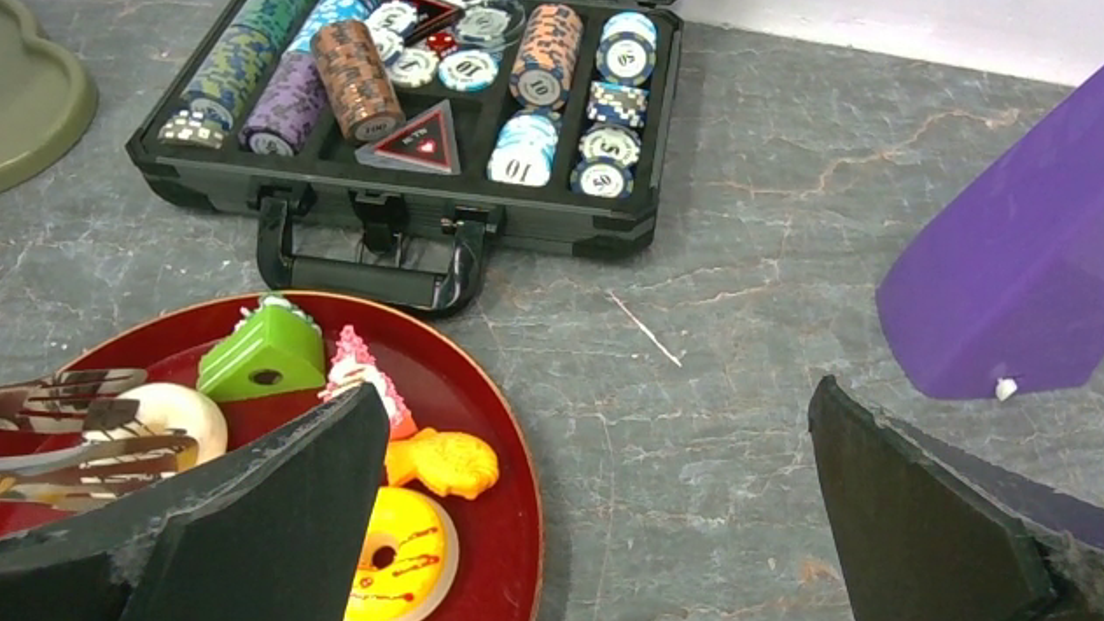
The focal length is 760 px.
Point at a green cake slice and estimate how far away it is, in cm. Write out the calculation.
Position in the image: (266, 361)
Edge pixels: (204, 355), (320, 338)
Apparent size = sqrt((320 - 204)**2 + (355 - 338)**2) = 117 px
Real size ~ 6.4 cm
Depth = focal length * real size / apparent size = 760 * 6.4 / 117 = 41.6 cm
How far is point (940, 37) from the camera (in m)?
0.61
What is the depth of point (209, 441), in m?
0.39
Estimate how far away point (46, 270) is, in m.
0.47
